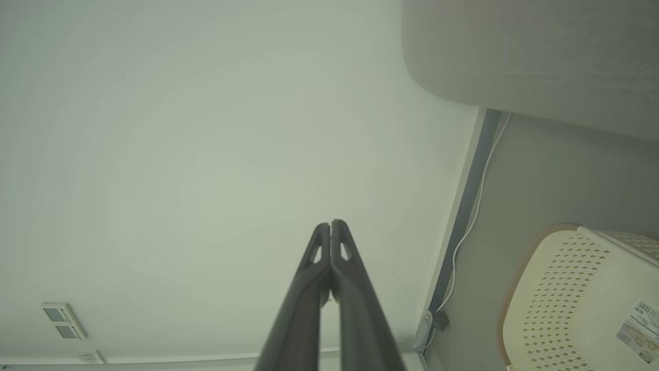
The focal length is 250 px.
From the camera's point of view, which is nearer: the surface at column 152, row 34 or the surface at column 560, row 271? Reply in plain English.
Depth-wise, of the surface at column 152, row 34 and the surface at column 560, row 271, the nearer is the surface at column 560, row 271.

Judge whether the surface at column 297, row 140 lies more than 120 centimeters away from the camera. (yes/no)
no

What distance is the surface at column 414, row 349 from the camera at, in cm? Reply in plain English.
The range from the camera to the surface at column 414, row 349 is 102.1 centimeters.

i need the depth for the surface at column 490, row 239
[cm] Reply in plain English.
The camera sees the surface at column 490, row 239 at a depth of 71.9 centimeters.

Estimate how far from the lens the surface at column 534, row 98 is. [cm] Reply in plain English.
The surface at column 534, row 98 lies at roughly 20.8 centimeters from the camera.

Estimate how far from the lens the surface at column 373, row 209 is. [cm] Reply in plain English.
The estimated depth of the surface at column 373, row 209 from the camera is 77.0 centimeters.

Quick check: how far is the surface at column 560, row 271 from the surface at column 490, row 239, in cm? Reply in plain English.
The actual distance between the surface at column 560, row 271 and the surface at column 490, row 239 is close to 30.0 centimeters.

